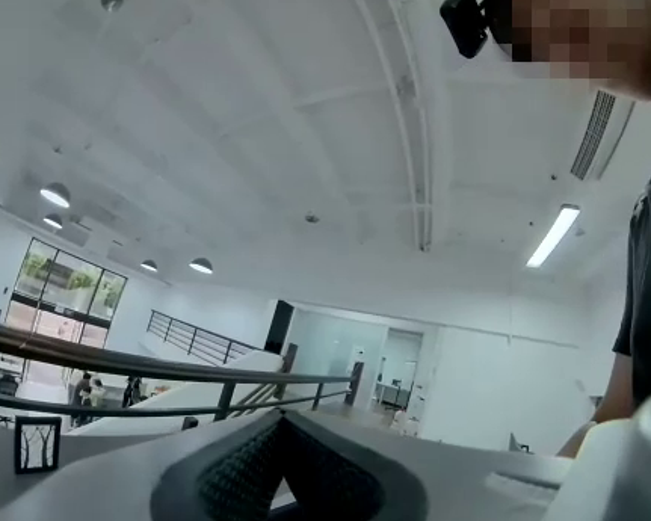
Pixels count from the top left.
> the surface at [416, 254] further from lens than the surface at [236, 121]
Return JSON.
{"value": true}
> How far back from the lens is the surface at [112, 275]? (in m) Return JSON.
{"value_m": 4.60}
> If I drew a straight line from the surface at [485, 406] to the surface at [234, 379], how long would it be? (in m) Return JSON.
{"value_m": 3.67}
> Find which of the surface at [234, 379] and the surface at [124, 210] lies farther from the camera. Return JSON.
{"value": "surface at [124, 210]"}
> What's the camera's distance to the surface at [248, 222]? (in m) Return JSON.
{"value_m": 4.72}
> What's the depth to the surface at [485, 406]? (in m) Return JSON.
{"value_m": 2.70}
